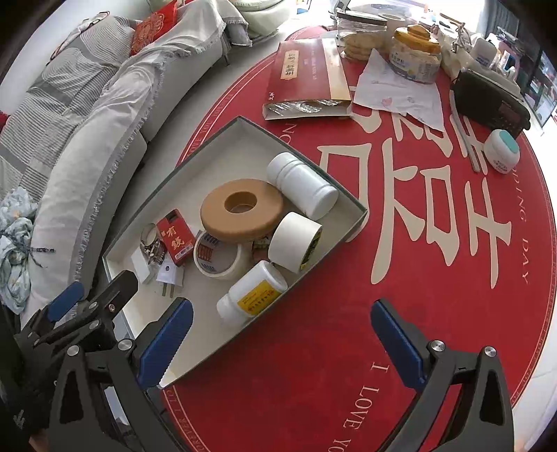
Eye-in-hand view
Give an estimate of the distance between the spot at pixel (446, 284) and the spot at pixel (241, 77). Give it in centimeters.
Answer:
About 48.1 centimeters
The spot at pixel (241, 77) is it farther from camera than the spot at pixel (446, 284)? Return a boolean.
Answer:
True
Can you tell if the spot at pixel (205, 243) is closer to the camera than the spot at pixel (301, 250)? Return a boolean.
Answer:
False
Work out how far the spot at pixel (433, 245) is from the camera's viewpoint. Give it in centimeters.
Answer:
About 18.6 centimeters
How far is the spot at pixel (322, 249) from where the picture was taken in centimeters?
Answer:
About 20.7 centimeters
Distance of the spot at pixel (359, 346) from camera < 8 centimeters? Return a boolean.
Answer:
False
